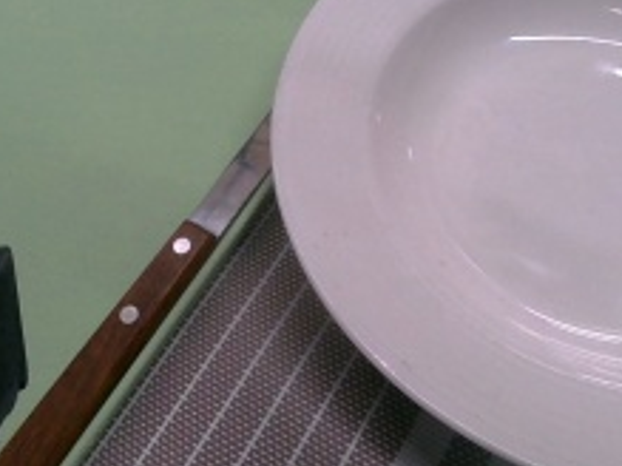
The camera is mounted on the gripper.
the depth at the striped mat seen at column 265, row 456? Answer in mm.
179 millimetres

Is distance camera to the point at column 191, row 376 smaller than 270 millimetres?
yes

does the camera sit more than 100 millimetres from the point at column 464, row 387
yes

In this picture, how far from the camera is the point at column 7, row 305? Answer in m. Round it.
0.08 metres

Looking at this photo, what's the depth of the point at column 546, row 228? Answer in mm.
202 millimetres

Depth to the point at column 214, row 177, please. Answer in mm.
222 millimetres

